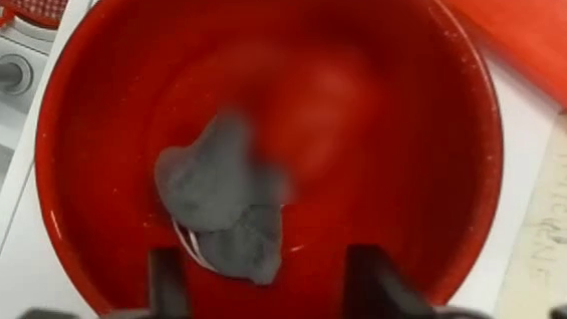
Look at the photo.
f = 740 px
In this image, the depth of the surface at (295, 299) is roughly 0.29 m.
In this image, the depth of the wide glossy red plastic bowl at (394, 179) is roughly 0.29 m.
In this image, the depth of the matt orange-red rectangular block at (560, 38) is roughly 0.30 m.
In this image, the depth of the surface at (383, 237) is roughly 0.30 m.
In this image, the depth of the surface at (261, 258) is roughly 0.29 m.
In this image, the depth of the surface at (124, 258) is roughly 0.27 m.
